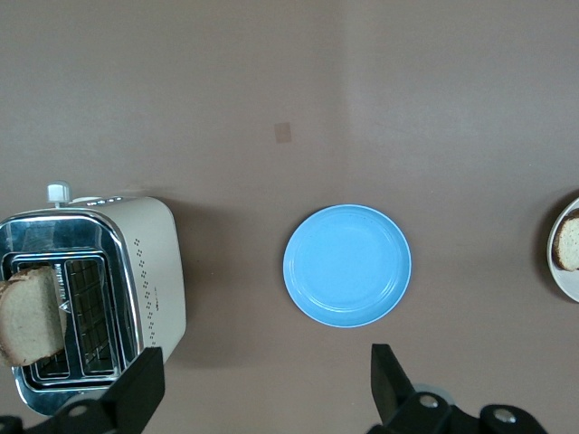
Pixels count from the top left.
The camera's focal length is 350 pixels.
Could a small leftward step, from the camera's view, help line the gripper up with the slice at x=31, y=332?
yes
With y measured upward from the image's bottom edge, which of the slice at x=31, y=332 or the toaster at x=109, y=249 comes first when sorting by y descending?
the toaster
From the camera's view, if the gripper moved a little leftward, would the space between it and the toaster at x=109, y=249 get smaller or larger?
smaller
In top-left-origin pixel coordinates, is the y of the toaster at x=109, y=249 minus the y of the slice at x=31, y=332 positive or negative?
negative
